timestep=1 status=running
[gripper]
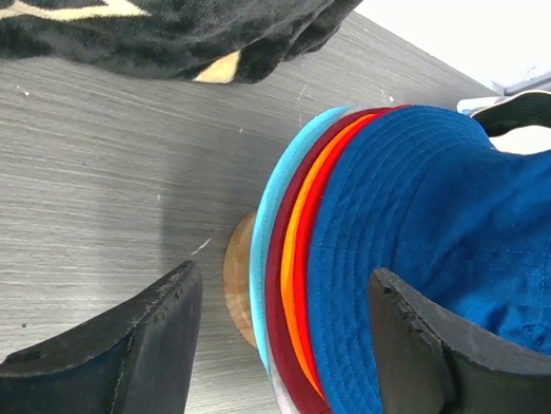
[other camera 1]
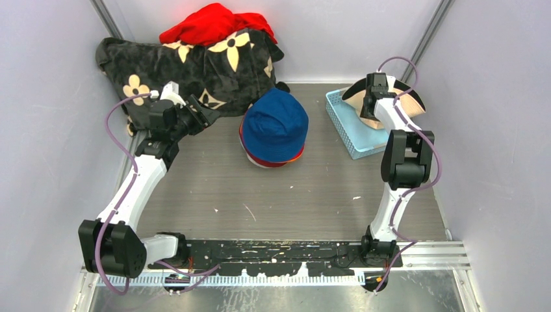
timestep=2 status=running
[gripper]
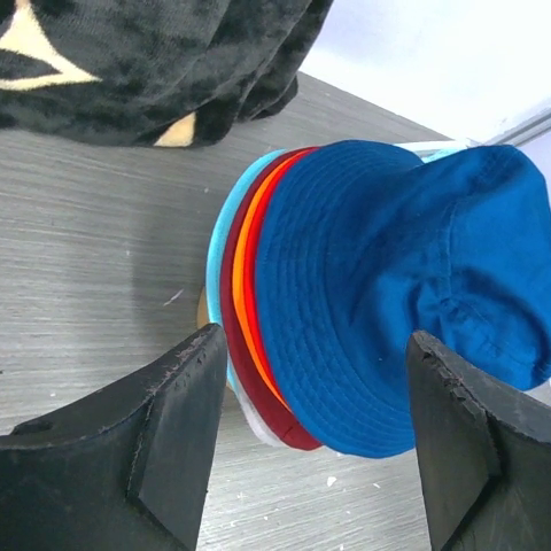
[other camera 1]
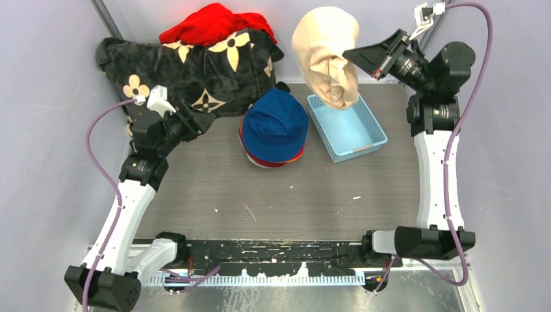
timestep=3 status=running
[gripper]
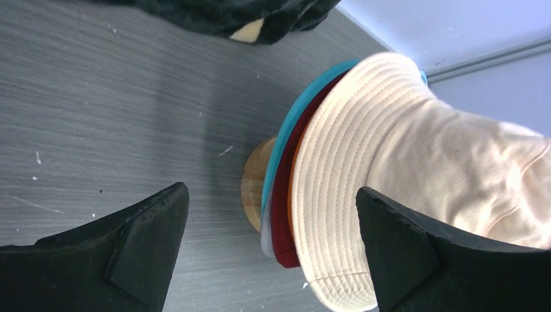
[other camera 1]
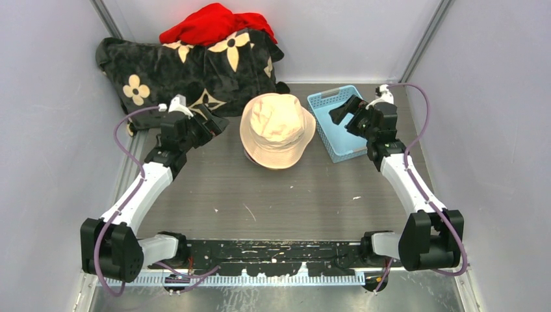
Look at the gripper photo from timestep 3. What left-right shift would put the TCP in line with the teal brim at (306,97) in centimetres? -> For the teal brim at (306,97): 3 centimetres to the right.
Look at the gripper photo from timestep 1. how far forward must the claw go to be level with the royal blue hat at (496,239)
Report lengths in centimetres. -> Approximately 5 centimetres.
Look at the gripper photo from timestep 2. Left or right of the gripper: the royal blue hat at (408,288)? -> Looks like right.
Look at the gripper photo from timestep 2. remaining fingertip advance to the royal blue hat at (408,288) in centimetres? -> About 10 centimetres along the axis.
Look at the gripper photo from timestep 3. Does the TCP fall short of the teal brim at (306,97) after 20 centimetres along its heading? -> No.
